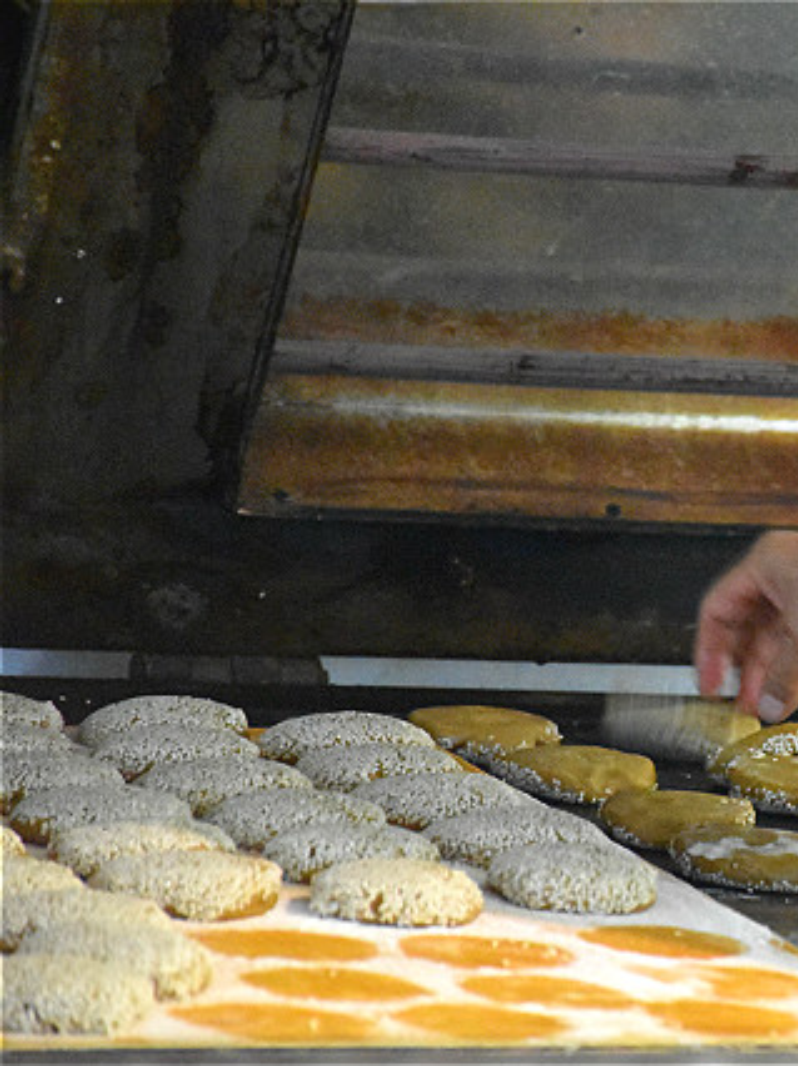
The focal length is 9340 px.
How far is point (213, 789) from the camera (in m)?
4.377
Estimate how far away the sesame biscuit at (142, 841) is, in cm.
420.3
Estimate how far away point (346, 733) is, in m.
4.688
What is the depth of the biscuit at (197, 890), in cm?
412.5
